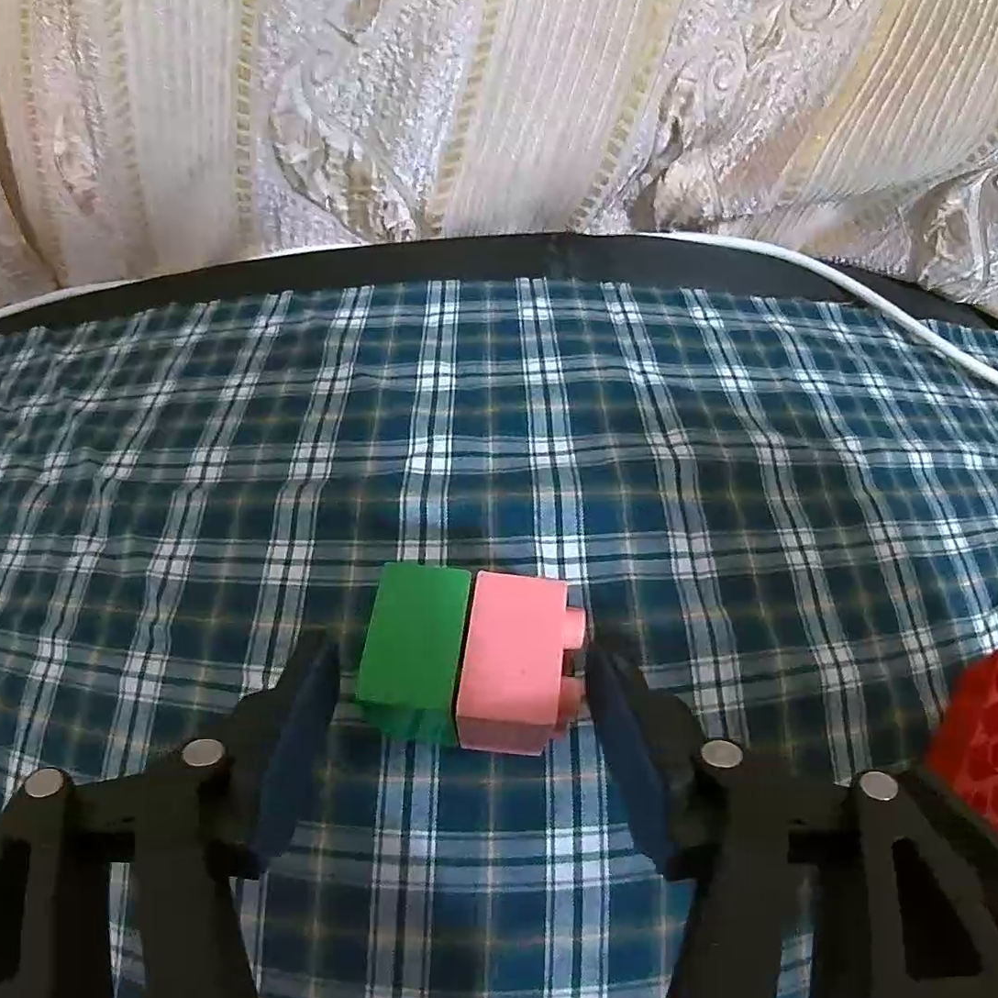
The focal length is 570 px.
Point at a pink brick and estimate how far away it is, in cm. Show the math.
Location: (515, 695)
Endpoints: (464, 658), (562, 670)
Apparent size = √((562 − 464)² + (670 − 658)²) = 99 px
Real size ≈ 1.9 cm
Depth = focal length × real size / apparent size = 570 × 1.9 / 99 = 10.9 cm
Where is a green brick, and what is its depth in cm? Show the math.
Location: (419, 616)
Endpoints: (363, 646), (460, 656)
Apparent size = √((460 − 363)² + (656 − 646)²) = 98 px
Real size ≈ 1.9 cm
Depth = focal length × real size / apparent size = 570 × 1.9 / 98 = 11.1 cm
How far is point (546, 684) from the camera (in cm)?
10.2
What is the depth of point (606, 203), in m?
0.237
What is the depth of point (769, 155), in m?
0.197
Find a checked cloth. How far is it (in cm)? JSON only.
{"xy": [42, 546], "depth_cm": 16.0}
